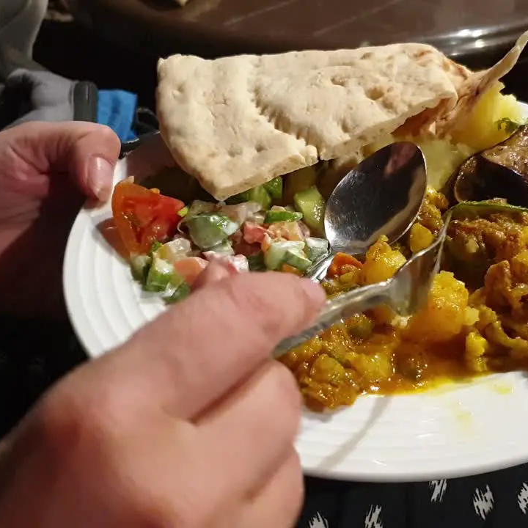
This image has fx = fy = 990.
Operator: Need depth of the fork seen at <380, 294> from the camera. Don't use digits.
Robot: thirty-three centimetres
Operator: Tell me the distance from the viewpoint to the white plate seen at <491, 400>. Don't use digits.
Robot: thirty-six centimetres
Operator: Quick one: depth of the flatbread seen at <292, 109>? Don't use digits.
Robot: forty-five centimetres
